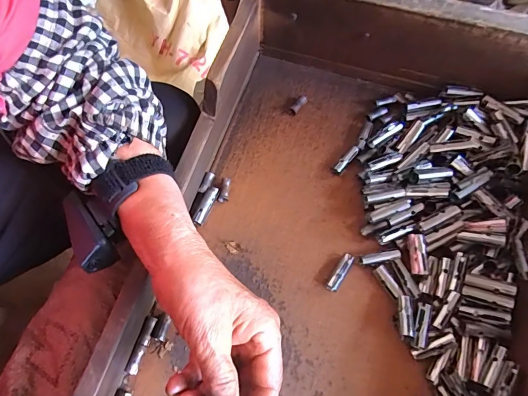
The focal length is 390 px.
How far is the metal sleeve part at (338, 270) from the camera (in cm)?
36.1
